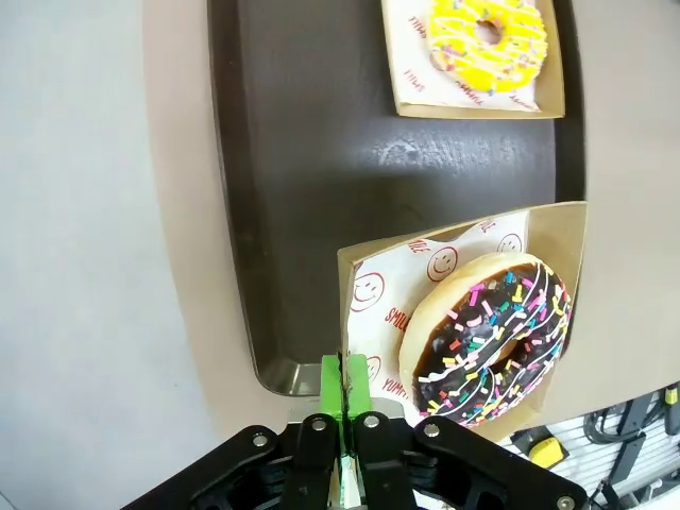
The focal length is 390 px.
Query: What's the distance to the purple donut at (489, 335) from the camera position? Roughly is fine.
Result: The purple donut at (489, 335) appears at a camera distance of 15 cm.
Query: What's the distance to the spot at (285, 16) from the camera position? Roughly is fine.
Result: The spot at (285, 16) appears at a camera distance of 25 cm.
Query: What's the distance to the spot at (68, 124) from the camera position? Roughly is fine.
Result: The spot at (68, 124) appears at a camera distance of 28 cm.
Query: What's the distance to the spot at (506, 208) from the camera position? Roughly is fine.
Result: The spot at (506, 208) appears at a camera distance of 30 cm.
Query: What's the distance to the spot at (566, 44) from the camera position? Roughly is fine.
Result: The spot at (566, 44) appears at a camera distance of 24 cm.
Query: What's the distance to the spot at (129, 68) from the camera position? Roughly is fine.
Result: The spot at (129, 68) appears at a camera distance of 27 cm.
Query: What's the depth of the spot at (606, 215) in this frame? Roughly is fine.
Result: Measured from the camera, the spot at (606, 215) is 30 cm away.
Query: Given 50 cm, is the spot at (369, 235) nearer the camera than that?
Result: Yes.
